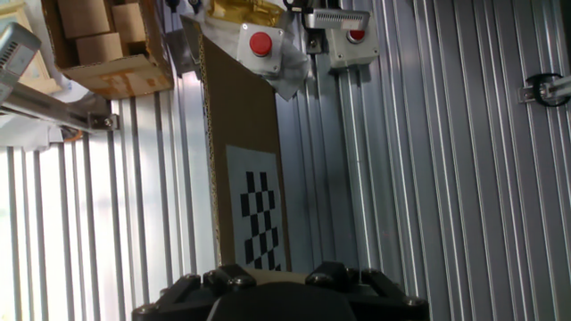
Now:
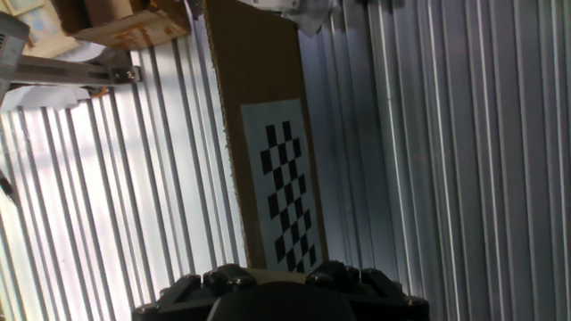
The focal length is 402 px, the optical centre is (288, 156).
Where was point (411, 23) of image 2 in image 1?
[377, 95]
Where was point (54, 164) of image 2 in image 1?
[11, 210]
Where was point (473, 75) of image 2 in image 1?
[432, 144]
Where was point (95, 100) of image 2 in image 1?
[67, 144]
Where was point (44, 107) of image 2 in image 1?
[11, 147]
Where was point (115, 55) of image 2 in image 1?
[95, 102]
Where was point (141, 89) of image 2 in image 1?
[117, 138]
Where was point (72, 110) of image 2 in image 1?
[42, 153]
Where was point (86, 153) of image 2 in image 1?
[48, 200]
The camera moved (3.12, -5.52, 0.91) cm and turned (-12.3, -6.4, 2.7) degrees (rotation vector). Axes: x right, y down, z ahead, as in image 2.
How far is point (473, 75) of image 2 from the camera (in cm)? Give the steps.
In image 1: (432, 144)
Lens distortion: small
Without the rotation = (432, 144) rotated by (12.3, 6.4, -2.7) degrees = (488, 44)
Parallax in y = 44 - 75 = -31 px
Pixels from centre = 44 - 156 = -112 px
Depth = (focal length * move down - pixels from centre * move ahead) / parallax = (402 * (-5.52) - (-112) * 0.91) / (-31) = (-2219.04 - (-101.92)) / (-31) = -2117.12 / (-31) = 68.3 cm
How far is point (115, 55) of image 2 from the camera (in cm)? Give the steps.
In image 1: (95, 102)
Lens distortion: small
Without the rotation = (95, 102) rotated by (12.3, 6.4, -2.7) degrees = (135, 23)
Parallax in y = 23 - 55 = -32 px
Pixels from centre = 23 - 156 = -133 px
Depth = (focal length * move down - pixels from centre * move ahead) / parallax = (402 * (-5.52) - (-133) * 0.91) / (-32) = (-2219.04 - (-121.03)) / (-32) = -2098.01 / (-32) = 65.6 cm
